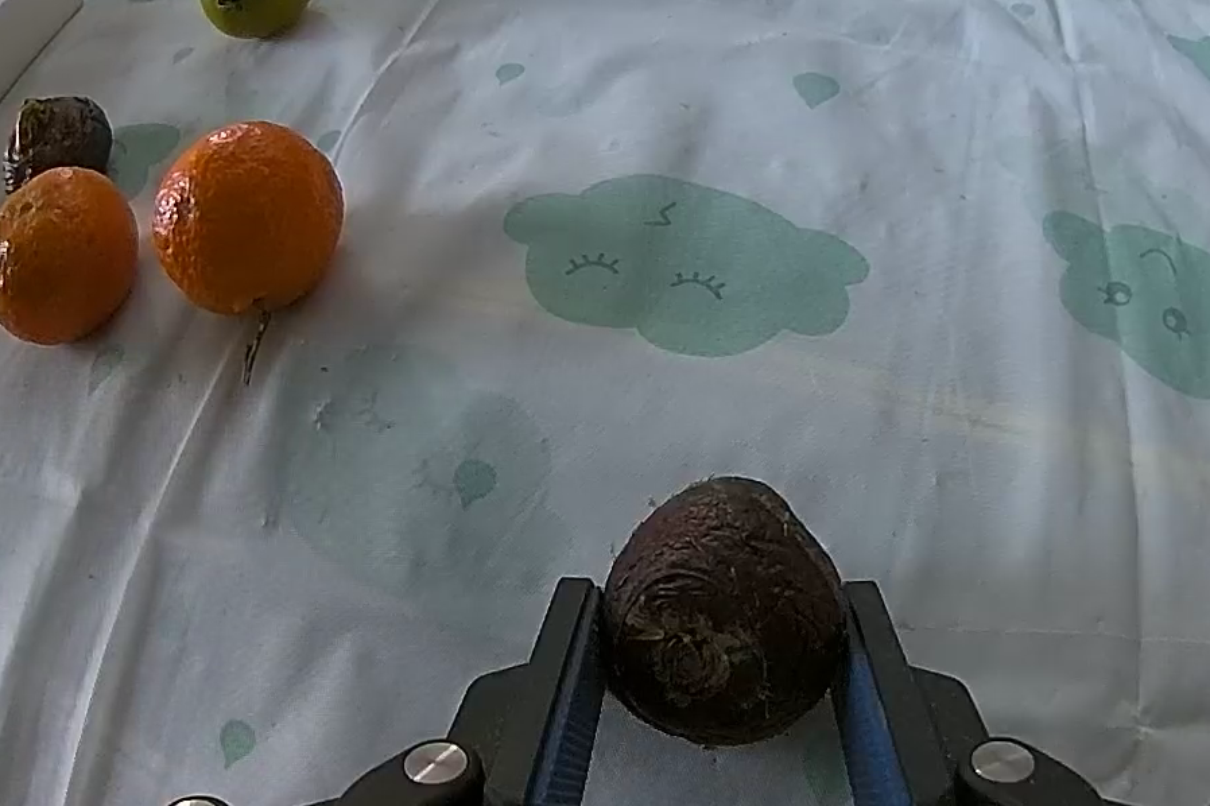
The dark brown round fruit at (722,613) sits 10.2 cm from the camera.
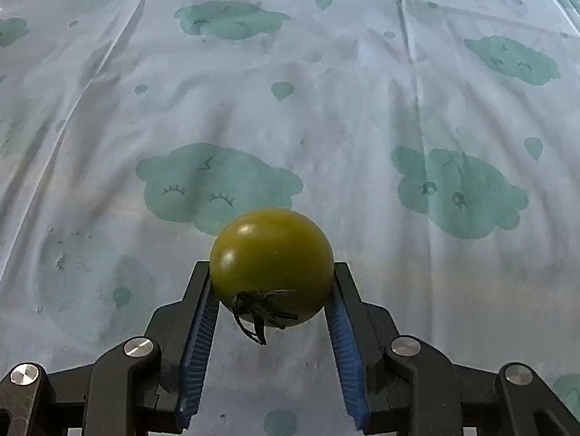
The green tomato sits 10.1 cm from the camera.
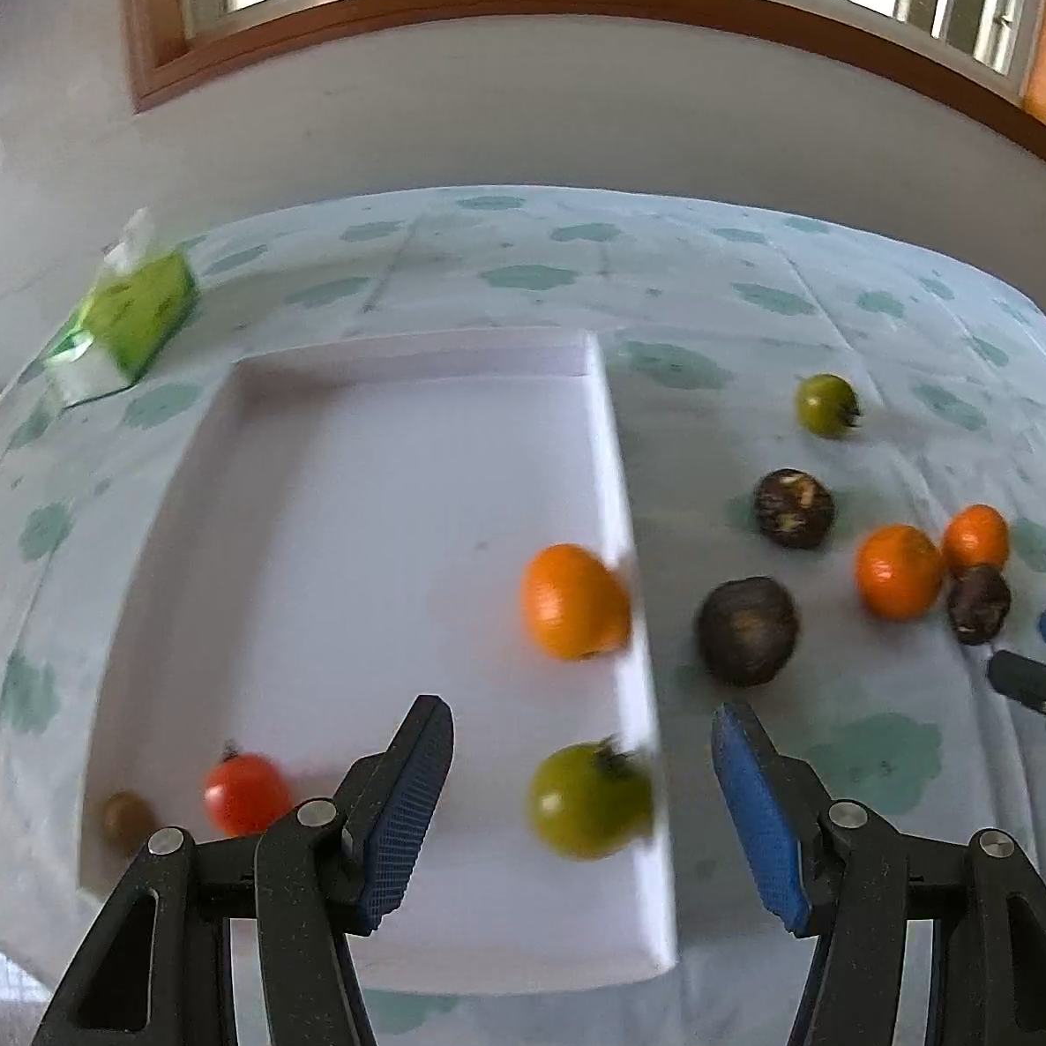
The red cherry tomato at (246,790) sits 13.5 cm from the camera.
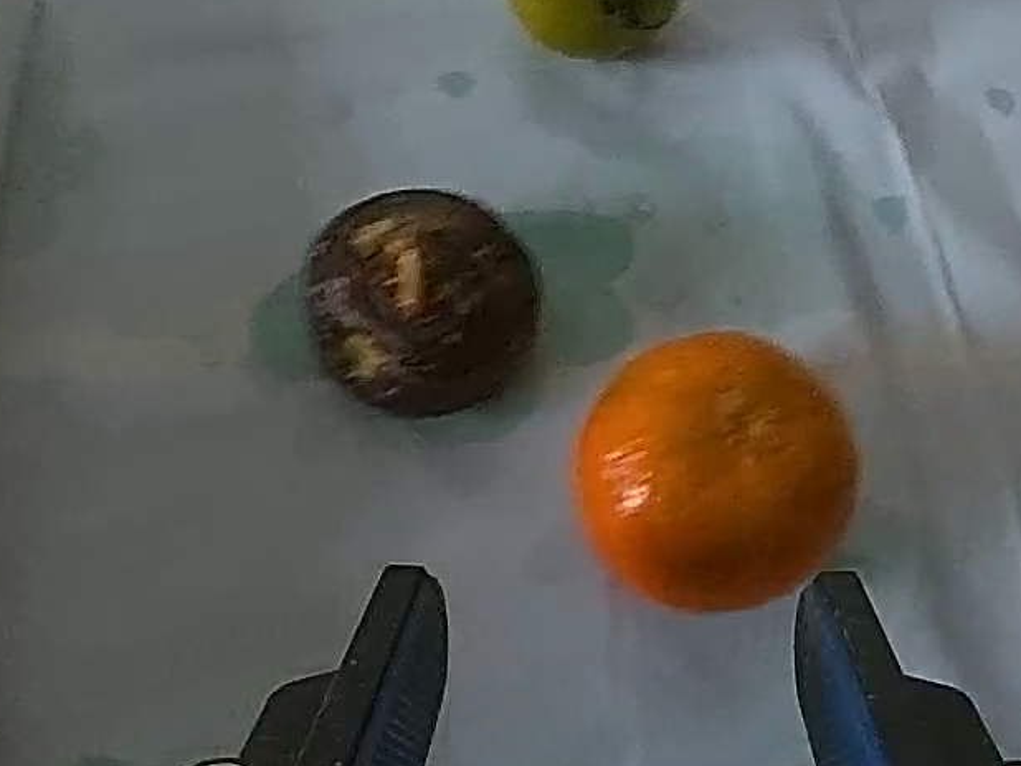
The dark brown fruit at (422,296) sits 15.6 cm from the camera.
